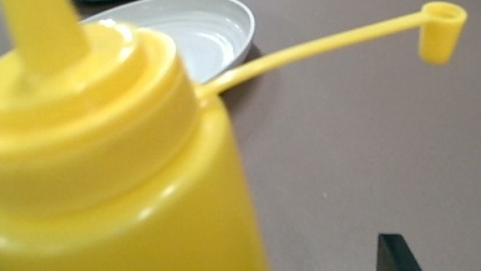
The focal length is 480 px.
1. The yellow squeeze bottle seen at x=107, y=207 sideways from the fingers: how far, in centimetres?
left by 1.3
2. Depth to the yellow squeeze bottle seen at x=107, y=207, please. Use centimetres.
6.7
